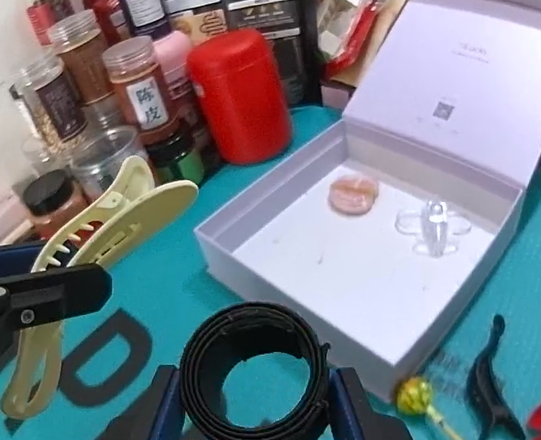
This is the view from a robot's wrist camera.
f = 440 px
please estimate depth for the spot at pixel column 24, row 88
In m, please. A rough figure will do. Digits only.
0.42

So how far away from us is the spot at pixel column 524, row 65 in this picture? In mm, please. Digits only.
389

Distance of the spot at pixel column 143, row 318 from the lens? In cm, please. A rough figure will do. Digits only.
41

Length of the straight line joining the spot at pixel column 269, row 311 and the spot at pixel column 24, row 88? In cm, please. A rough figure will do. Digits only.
44

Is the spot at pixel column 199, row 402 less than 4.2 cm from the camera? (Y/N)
N

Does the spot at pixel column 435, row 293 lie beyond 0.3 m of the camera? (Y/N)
Y

